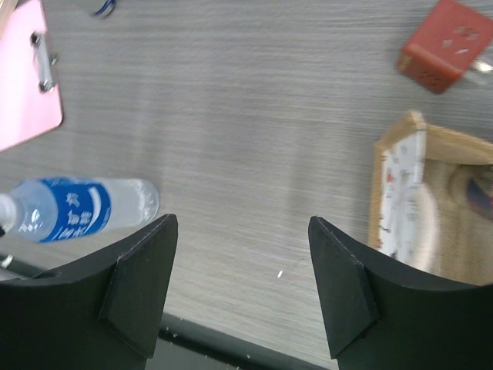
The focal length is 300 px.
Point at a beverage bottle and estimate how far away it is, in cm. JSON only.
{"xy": [47, 210], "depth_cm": 26.3}
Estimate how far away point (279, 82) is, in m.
0.365
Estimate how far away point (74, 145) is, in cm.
46.4
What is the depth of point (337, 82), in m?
0.344
